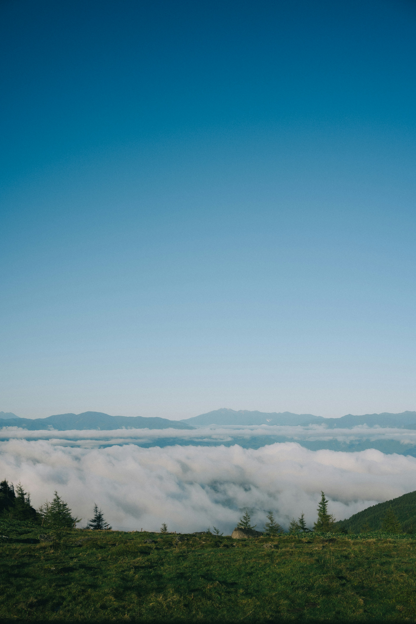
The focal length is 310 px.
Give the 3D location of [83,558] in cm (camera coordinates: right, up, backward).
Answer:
(-1015, -2018, -2561)

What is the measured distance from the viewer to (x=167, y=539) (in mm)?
35531

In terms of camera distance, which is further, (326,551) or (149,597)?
(326,551)

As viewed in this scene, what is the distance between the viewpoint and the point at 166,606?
16.7 meters

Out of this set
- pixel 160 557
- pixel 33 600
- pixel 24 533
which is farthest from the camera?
pixel 24 533

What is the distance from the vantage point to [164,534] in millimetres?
40969

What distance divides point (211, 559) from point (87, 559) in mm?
10190

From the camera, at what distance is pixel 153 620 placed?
15375mm

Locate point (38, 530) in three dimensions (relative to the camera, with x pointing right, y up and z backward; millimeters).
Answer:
(-21508, -27771, -39812)

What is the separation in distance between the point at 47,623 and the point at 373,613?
16.1 metres

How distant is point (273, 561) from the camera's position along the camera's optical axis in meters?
25.4

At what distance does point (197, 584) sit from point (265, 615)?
231 inches

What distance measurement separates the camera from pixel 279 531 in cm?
7562

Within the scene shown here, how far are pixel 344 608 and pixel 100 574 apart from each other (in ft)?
51.2

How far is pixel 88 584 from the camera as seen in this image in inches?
763

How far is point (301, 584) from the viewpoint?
65.6 feet

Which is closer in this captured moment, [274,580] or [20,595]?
[20,595]

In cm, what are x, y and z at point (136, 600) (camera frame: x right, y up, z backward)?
(-399, -1601, -1738)

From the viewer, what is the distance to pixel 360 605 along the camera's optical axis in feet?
55.2

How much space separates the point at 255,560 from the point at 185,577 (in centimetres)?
682

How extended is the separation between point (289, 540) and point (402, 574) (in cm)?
1808

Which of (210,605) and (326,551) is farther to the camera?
(326,551)

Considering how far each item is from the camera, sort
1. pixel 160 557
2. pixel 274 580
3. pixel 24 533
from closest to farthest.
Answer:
1. pixel 274 580
2. pixel 160 557
3. pixel 24 533
